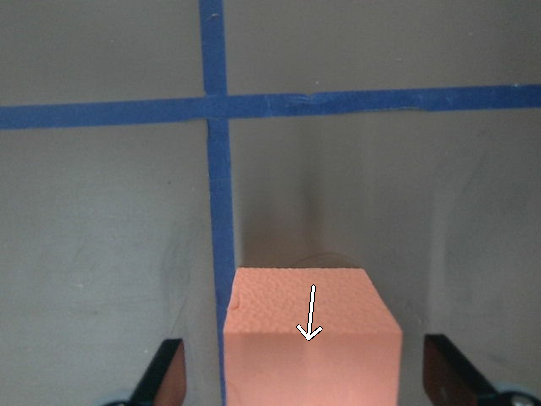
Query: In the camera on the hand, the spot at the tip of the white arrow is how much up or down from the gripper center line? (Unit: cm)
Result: 1.8 cm up
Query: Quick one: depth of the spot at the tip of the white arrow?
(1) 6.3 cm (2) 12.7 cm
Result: 2
